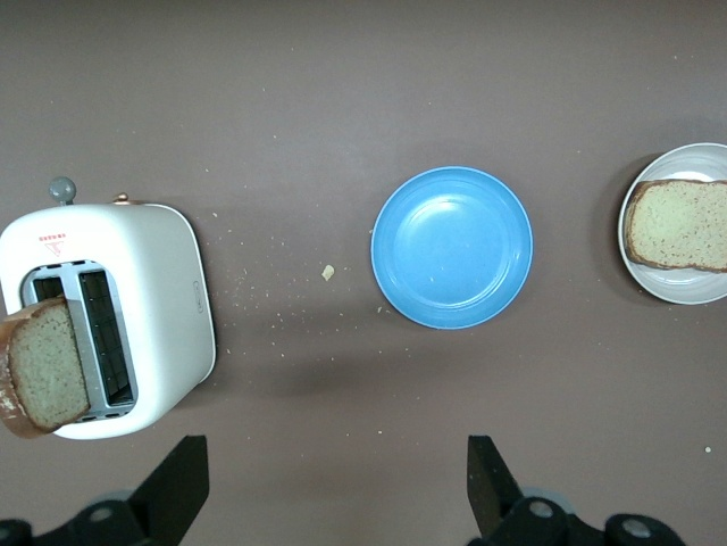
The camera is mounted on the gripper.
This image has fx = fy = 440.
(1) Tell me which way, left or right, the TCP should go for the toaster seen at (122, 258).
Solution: I'm going with left.
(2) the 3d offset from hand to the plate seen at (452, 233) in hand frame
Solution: Shift 11.5 centimetres to the right, 8.3 centimetres up and 39.2 centimetres forward.
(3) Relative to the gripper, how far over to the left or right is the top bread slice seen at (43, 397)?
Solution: Roughly 25.7 centimetres to the left.
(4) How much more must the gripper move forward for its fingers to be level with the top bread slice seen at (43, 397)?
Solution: Looks like 19.1 centimetres.
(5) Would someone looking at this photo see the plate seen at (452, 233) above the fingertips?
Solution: Yes.
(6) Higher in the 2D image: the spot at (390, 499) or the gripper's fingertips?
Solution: The gripper's fingertips are higher in the 2D image.
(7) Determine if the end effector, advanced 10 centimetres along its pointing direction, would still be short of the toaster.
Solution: yes
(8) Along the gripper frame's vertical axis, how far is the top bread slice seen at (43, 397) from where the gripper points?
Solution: The TCP, moving up or down in the gripper's own frame to center on the top bread slice seen at (43, 397), needs to go 5.3 centimetres down.
